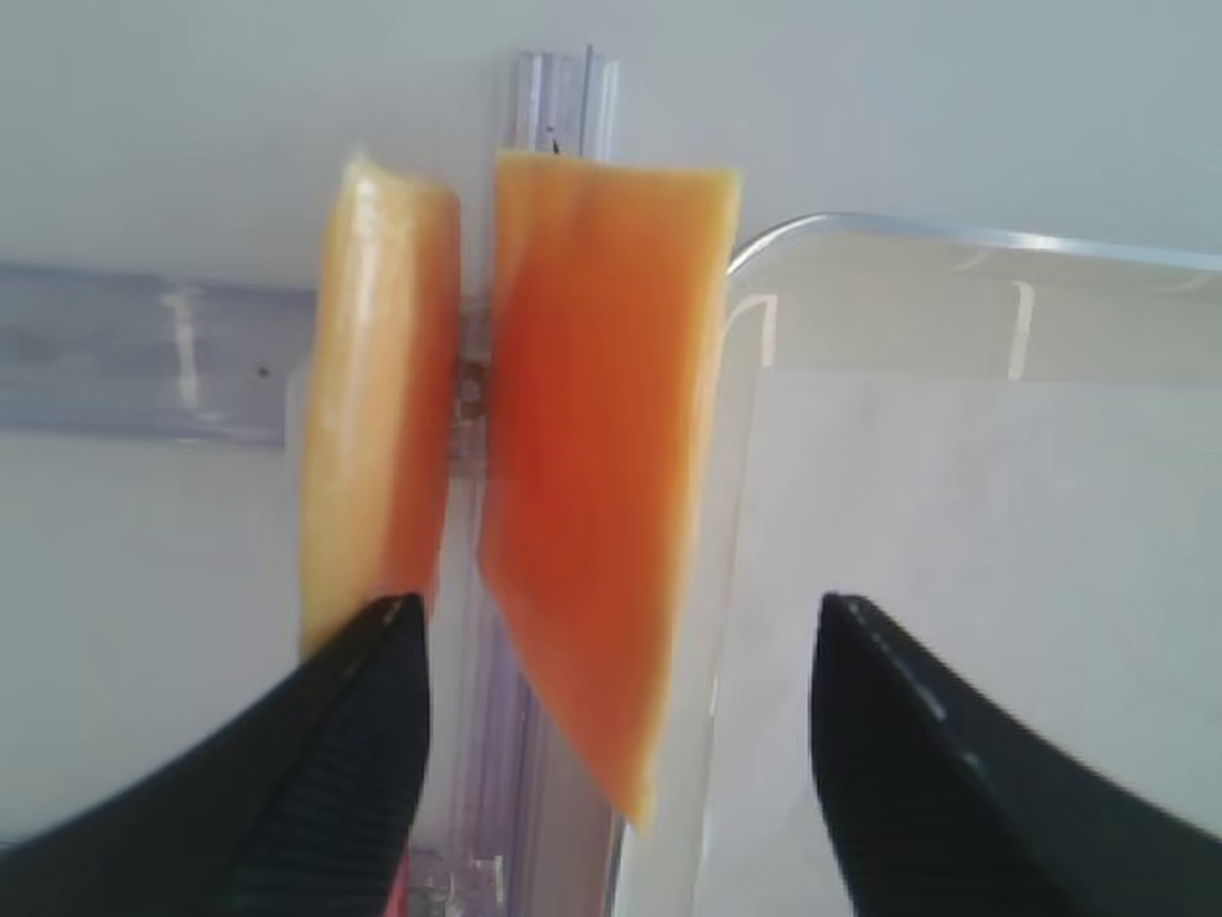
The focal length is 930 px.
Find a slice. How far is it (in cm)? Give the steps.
Location: (613, 256)
Opposite edges: (566, 735), (619, 168)
Apparent size = sqrt((619 - 566)^2 + (735 - 168)^2) = 569 px
Physical size ≈ 8.6 cm
Depth = focal length * physical size / apparent size = 930 * 8.6 / 569 = 14.1 cm
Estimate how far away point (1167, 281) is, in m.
0.205
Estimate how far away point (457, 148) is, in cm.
18.8
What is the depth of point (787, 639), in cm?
22.6
